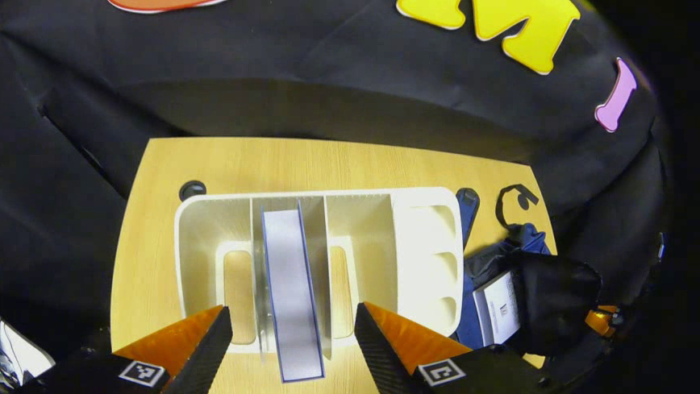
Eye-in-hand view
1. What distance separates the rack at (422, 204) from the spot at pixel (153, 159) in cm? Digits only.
50.4
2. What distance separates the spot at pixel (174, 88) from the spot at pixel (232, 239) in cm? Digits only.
32.2
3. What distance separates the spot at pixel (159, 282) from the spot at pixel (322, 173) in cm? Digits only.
38.2
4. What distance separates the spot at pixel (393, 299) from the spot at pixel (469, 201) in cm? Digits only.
38.5
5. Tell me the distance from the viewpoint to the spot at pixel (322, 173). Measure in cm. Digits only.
50.4
